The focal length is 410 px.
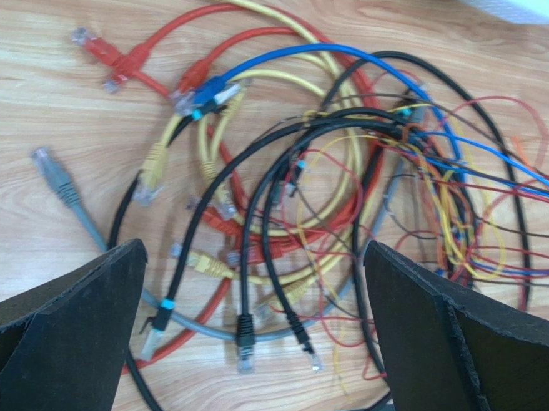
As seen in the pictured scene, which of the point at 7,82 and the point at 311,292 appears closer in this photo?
the point at 7,82

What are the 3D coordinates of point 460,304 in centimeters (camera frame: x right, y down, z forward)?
(4.0, 2.1, 8.9)

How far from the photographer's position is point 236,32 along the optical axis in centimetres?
32.9

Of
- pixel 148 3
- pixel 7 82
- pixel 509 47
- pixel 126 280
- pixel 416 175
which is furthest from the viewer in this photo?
pixel 509 47

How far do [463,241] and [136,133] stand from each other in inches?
11.97

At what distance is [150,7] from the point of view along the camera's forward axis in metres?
0.304

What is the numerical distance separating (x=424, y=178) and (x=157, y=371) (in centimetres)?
27.6

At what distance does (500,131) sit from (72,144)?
41.3cm

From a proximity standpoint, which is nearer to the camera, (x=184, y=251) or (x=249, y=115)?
(x=184, y=251)

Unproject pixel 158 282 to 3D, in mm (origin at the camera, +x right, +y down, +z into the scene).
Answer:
(-84, 55, 289)

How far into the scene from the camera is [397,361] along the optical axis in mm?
116

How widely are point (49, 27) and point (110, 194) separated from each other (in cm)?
12.6

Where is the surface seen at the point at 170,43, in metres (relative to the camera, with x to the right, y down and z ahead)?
(-0.081, -0.125, 0.307)

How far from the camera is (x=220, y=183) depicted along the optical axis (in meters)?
0.286

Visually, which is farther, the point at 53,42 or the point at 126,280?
the point at 53,42

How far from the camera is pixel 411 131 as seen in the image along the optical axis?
1.167 feet

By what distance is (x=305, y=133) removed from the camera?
1.036ft

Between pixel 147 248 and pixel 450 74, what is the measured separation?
340 millimetres

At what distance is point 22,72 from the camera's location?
0.266 metres

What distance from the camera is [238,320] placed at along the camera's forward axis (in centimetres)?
29.1

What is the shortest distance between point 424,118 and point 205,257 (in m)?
0.243

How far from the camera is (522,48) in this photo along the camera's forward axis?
1.506 ft

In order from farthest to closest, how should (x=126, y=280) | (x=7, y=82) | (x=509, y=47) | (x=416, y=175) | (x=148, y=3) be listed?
(x=509, y=47) > (x=416, y=175) > (x=148, y=3) > (x=7, y=82) > (x=126, y=280)
